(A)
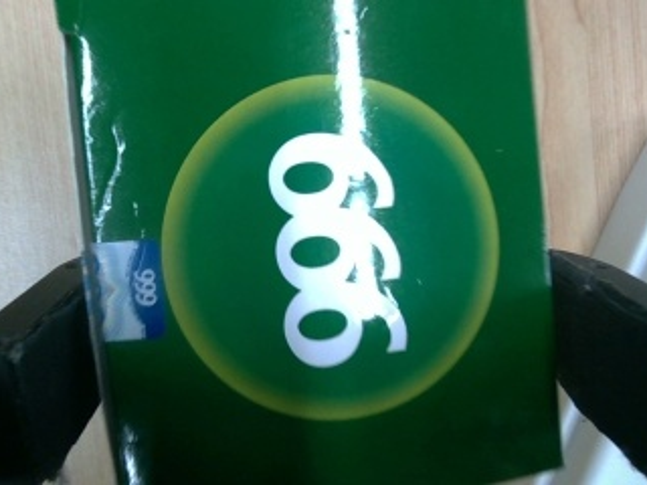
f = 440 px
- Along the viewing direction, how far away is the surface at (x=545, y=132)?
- about 6.3 inches
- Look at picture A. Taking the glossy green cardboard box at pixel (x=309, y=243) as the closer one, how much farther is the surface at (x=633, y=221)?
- about 3.4 inches
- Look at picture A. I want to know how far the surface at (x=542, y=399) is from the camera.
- about 3.0 inches
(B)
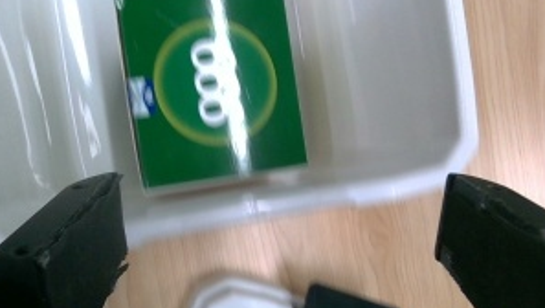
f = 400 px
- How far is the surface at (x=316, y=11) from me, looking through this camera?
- about 10.8 inches
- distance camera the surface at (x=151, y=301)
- about 9.4 inches
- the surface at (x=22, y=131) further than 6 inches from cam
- yep
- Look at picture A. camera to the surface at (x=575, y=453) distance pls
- about 5.9 inches
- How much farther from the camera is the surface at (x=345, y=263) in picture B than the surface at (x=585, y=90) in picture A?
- 4.4 inches
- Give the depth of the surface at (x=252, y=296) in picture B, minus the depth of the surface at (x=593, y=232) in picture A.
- 2.6 inches
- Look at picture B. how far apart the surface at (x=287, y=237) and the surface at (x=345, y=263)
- about 1.8 inches
